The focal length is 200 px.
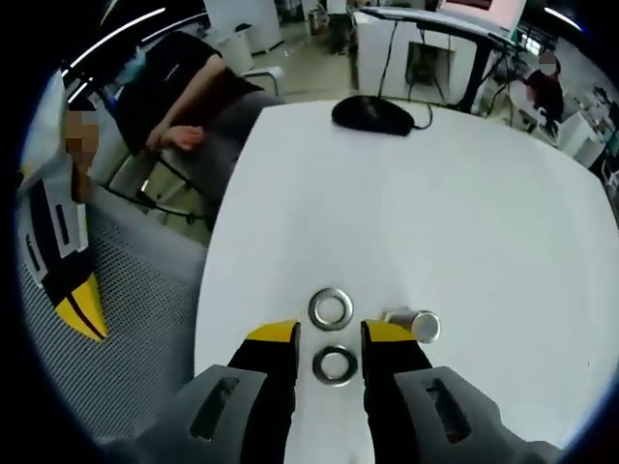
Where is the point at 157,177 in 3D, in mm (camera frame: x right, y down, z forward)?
(-1668, -564, 1538)

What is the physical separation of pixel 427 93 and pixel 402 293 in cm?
228.8

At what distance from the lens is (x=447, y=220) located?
7.14 inches

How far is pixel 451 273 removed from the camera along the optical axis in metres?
0.159

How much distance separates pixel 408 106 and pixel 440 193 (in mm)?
186

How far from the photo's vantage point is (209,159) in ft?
1.887

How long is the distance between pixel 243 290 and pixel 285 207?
0.094 m

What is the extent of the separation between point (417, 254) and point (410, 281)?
0.026 m

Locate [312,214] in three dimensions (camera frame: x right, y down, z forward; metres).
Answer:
(-0.008, -0.018, 0.201)

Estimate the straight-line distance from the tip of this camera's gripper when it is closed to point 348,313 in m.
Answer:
0.032

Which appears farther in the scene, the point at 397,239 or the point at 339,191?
the point at 339,191

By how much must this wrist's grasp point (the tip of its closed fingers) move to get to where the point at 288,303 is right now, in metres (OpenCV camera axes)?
(-0.039, 0.005, 0.039)

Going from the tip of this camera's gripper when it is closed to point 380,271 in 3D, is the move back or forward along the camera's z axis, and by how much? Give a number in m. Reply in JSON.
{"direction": "forward", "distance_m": 0.042}

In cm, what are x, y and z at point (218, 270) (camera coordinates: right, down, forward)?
(-10.4, 3.8, 18.7)

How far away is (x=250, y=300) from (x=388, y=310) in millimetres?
121

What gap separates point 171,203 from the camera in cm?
132.0

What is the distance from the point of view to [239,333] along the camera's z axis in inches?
6.22

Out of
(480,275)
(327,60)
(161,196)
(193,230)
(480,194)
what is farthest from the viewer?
(327,60)

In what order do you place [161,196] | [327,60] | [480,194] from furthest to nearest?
1. [327,60]
2. [161,196]
3. [480,194]

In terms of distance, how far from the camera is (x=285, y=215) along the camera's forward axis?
20.4 centimetres

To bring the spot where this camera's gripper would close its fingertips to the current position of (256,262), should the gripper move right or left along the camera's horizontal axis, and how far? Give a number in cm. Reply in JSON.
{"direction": "left", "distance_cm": 7.2}

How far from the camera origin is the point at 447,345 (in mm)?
132

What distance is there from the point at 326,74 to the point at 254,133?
100.26 inches

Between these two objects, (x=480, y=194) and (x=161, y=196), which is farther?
(x=161, y=196)

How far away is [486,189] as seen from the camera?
0.628 feet

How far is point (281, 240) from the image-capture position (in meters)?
0.193
